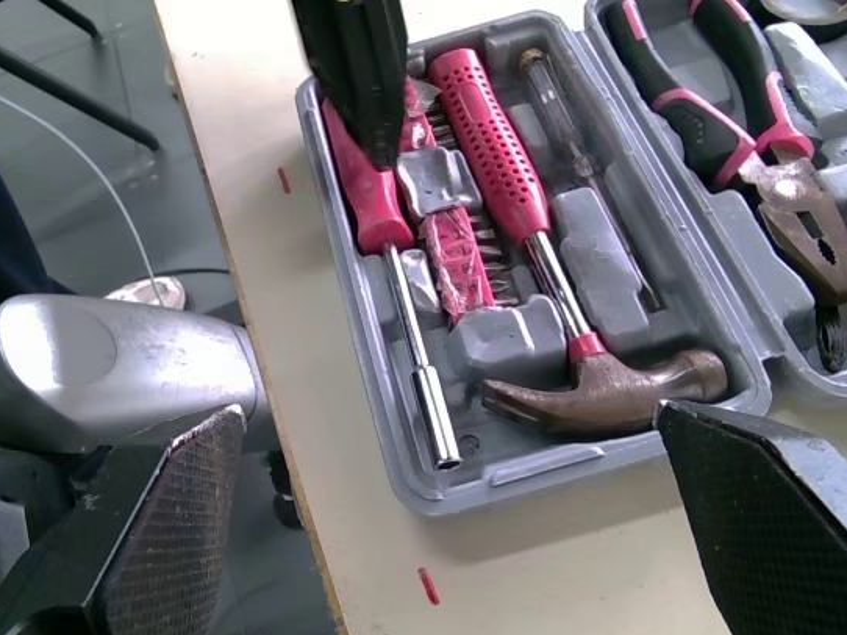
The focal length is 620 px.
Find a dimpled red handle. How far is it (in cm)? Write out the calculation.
Location: (507, 179)
Edge pixels: (467, 155), (515, 133)
Span in pixels = √((515 − 467)² + (155 − 133)²) = 53 px
Actual span ≈ 2.1 cm
Depth = focal length × actual span / span in pixels = 620 × 2.1 / 53 = 24.6 cm
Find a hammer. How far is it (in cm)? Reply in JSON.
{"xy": [613, 398], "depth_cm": 19.0}
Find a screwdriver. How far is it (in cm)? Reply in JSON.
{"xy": [385, 233], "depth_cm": 22.5}
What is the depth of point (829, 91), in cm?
23.3
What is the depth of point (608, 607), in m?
0.18
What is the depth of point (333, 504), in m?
0.21
